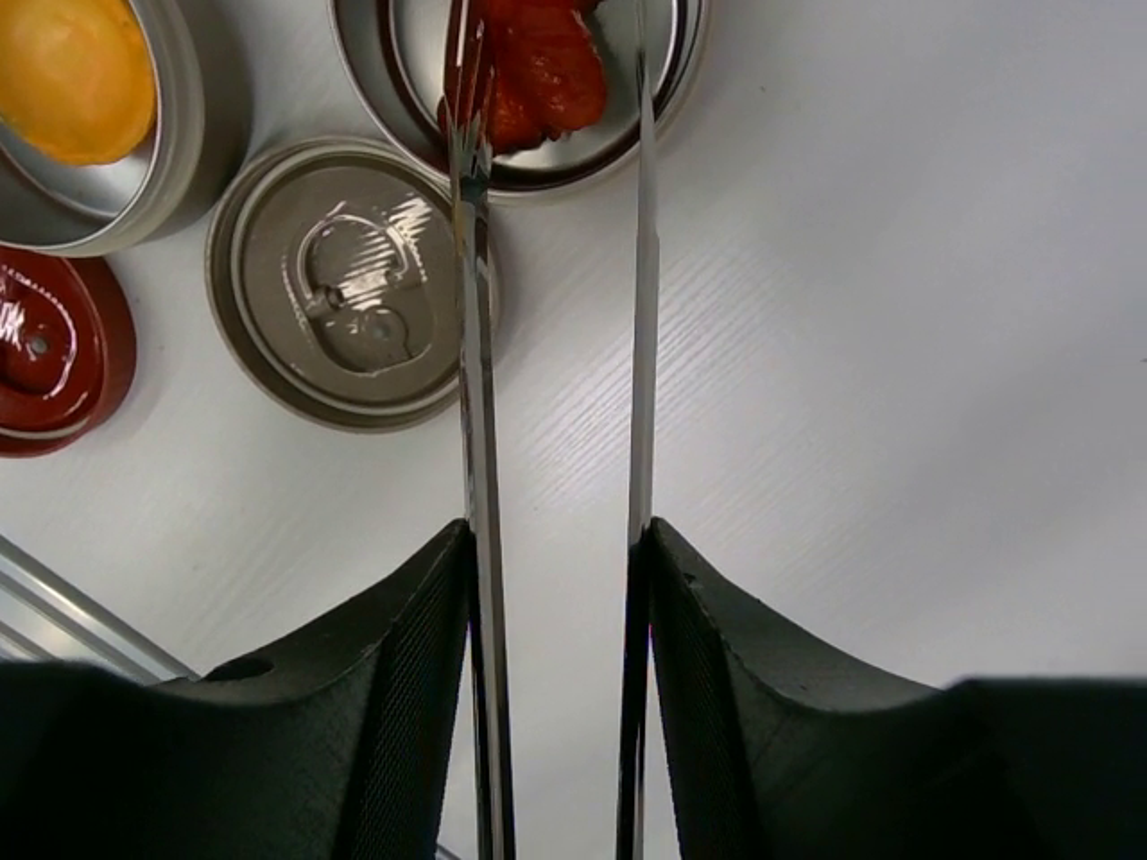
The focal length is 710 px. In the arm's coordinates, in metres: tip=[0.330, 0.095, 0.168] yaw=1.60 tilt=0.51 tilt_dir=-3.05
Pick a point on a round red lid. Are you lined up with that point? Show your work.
Round red lid: at (65, 318)
Where the gripper would land: (573, 350)
Error right in the image ≈ -0.215 m
Error up in the image ≈ 0.012 m
Image right, in the arm's axes = (cos(yaw), sin(yaw)) = (cos(1.60), sin(1.60)) = (-0.029, 1.000)
Image up, in the arm's axes = (-sin(yaw), cos(yaw)) = (-1.000, -0.029)
Move = error right × image right + error up × image up = -0.215 × (-0.029, 1.000) + 0.012 × (-1.000, -0.029) = (-0.006, -0.215) m
New position = tip + move = (0.330, 0.095) + (-0.006, -0.215) = (0.324, -0.120) m
Length of the move = √((-0.006)² + (-0.215)²) = 0.215 m
Lined up (within 0.02 m)? 0.215 ≥ 0.02, so no
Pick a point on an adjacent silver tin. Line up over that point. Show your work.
Adjacent silver tin: at (332, 278)
Where the gripper would land: (573, 350)
Error right in the image ≈ -0.097 m
Error up in the image ≈ 0.030 m
Image right, in the arm's axes = (cos(yaw), sin(yaw)) = (cos(1.60), sin(1.60)) = (-0.029, 1.000)
Image up, in the arm's axes = (-sin(yaw), cos(yaw)) = (-1.000, -0.029)
Move = error right × image right + error up × image up = -0.097 × (-0.029, 1.000) + 0.030 × (-1.000, -0.029) = (-0.027, -0.098) m
New position = tip + move = (0.330, 0.095) + (-0.027, -0.098) = (0.303, -0.003) m
Length of the move = √((-0.027)² + (-0.098)²) = 0.102 m
Lined up already (within 0.02 m)? 0.102 ≥ 0.02, so no
